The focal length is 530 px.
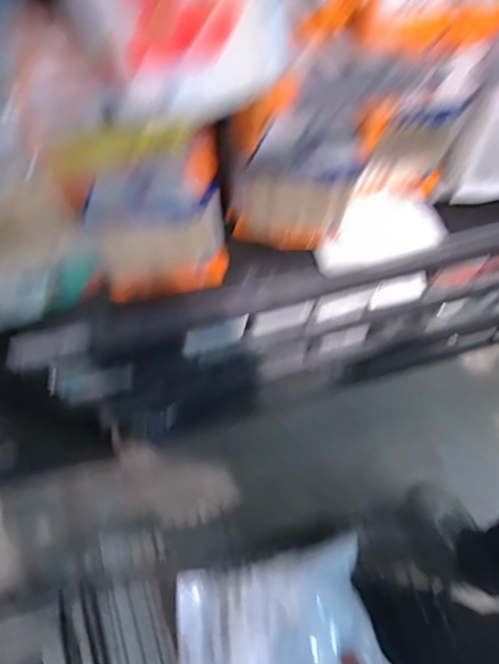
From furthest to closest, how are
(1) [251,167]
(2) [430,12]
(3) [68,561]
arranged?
1. (3) [68,561]
2. (1) [251,167]
3. (2) [430,12]

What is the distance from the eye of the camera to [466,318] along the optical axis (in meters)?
1.092

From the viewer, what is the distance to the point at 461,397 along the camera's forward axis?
1346mm

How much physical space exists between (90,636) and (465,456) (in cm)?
91.7

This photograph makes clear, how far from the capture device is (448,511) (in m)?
1.227

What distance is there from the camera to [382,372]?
1.352m

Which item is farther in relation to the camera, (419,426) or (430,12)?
(419,426)

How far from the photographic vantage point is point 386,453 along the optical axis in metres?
1.315

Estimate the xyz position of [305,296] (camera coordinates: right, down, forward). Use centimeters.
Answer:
(7.4, -4.7, 69.4)

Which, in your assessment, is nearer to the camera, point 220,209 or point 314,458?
point 220,209

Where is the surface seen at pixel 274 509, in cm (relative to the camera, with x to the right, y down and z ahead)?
(6.2, 44.4, 131.8)

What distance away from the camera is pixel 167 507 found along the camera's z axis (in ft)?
4.235

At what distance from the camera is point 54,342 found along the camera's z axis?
632mm

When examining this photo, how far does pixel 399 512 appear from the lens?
1240mm

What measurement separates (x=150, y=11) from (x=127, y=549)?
3.911ft

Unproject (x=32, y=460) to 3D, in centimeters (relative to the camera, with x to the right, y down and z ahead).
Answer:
(-51.2, 30.3, 124.8)

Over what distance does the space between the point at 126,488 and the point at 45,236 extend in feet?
2.985

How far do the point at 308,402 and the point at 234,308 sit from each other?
73.6cm

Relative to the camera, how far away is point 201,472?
1.313 meters

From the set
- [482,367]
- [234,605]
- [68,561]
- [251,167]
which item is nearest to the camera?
[251,167]

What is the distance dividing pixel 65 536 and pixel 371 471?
0.759 meters

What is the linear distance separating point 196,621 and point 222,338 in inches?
17.19
